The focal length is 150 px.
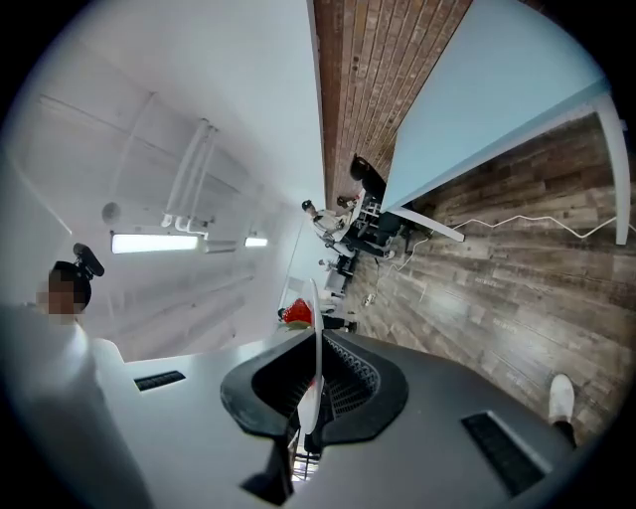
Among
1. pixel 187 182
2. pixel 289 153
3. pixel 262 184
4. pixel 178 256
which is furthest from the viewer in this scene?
pixel 262 184

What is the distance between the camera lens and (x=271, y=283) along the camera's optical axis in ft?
16.785

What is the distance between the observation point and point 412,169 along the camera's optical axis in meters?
0.611

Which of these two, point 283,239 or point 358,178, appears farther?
point 283,239

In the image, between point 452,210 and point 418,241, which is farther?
point 418,241

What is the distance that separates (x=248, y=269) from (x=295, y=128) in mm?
4398

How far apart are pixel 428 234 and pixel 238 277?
15.193 ft

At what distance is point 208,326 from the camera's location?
3.106 meters

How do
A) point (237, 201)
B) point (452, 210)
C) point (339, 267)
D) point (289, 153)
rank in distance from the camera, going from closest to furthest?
1. point (452, 210)
2. point (289, 153)
3. point (237, 201)
4. point (339, 267)

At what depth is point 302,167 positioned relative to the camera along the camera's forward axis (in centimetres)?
208.6

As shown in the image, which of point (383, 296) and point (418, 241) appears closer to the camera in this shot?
point (418, 241)

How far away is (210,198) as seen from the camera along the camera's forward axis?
2069 mm

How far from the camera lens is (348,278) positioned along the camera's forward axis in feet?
15.631

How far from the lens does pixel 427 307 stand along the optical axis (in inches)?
45.15

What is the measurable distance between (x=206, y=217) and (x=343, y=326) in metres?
3.168

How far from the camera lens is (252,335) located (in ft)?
16.086

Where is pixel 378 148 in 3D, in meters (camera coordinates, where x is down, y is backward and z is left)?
(-1.123, -1.329, -0.627)

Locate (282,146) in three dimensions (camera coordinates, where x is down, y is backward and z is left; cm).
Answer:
(-134.9, -160.4, 44.6)

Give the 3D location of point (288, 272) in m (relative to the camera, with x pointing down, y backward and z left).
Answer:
(0.620, -5.110, 1.037)

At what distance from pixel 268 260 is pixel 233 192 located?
9.639 ft

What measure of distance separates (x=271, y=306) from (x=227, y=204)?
3.874 m

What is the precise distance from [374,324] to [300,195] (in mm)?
3319

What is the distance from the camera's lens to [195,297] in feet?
8.498
